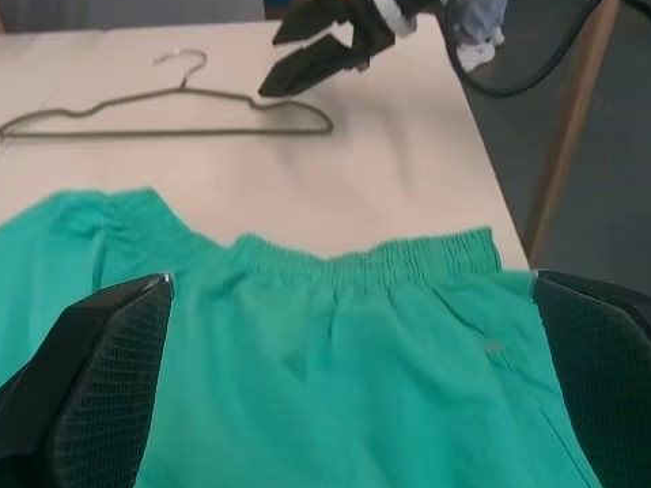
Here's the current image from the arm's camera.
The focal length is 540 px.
Operator: Looking at this photo, is the point at (x=69, y=330) farther from the camera than the point at (x=480, y=413)? Return JSON.
Robot: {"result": false}
Operator: Quick one: depth of the point at (x=128, y=178), in cm? Return JSON.
Robot: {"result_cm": 38.5}
Operator: Give an estimate of the distance between the point at (x=176, y=87) and the point at (x=69, y=330). [cm] Return JSON.
Robot: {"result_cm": 46.3}
